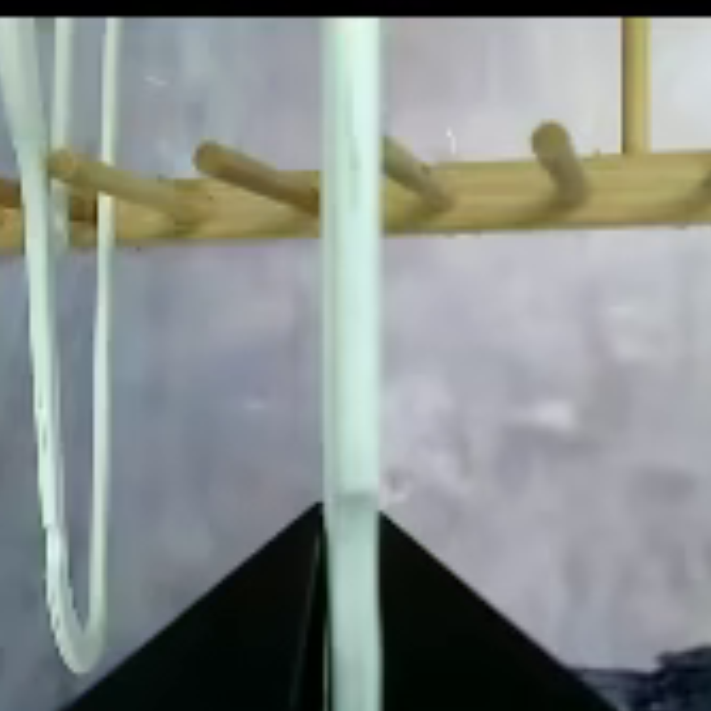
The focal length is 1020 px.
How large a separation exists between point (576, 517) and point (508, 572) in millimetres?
27

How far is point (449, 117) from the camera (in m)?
0.325

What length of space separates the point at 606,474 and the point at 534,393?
33 millimetres

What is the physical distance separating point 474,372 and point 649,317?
55 millimetres

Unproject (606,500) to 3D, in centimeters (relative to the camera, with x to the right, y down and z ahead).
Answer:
(7.7, 4.4, 31.5)

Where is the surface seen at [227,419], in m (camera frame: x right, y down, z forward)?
(-0.043, 0.022, 0.344)

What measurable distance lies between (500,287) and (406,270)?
0.100ft

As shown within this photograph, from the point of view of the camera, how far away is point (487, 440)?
1.063ft

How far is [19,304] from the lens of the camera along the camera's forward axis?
363 mm

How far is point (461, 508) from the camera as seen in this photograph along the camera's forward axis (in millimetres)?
325

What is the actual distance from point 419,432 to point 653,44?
137 mm

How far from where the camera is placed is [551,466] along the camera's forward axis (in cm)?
32.0

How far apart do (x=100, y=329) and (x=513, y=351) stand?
0.466 ft

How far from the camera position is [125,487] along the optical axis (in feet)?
1.155

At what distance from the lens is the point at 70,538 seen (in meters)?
0.356

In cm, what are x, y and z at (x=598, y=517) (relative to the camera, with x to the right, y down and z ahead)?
(7.4, 5.0, 31.6)

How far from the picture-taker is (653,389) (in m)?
0.314

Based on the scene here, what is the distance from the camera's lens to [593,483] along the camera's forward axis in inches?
12.46
